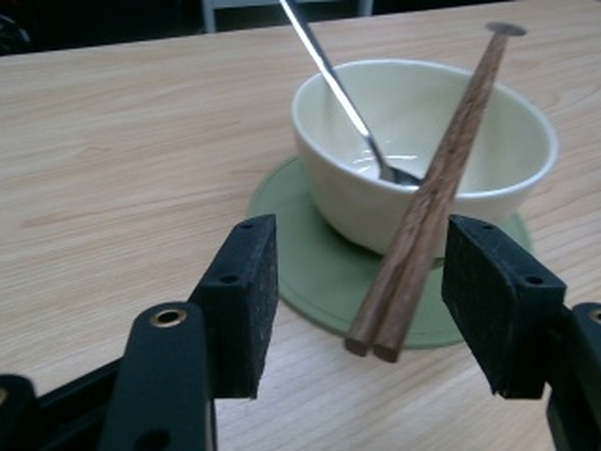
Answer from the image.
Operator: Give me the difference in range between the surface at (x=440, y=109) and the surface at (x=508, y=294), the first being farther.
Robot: 162 mm.
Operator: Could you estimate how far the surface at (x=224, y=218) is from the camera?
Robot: 233 mm.
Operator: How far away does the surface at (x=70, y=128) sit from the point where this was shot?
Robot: 292 mm.
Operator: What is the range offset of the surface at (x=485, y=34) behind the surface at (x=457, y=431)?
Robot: 314 mm.
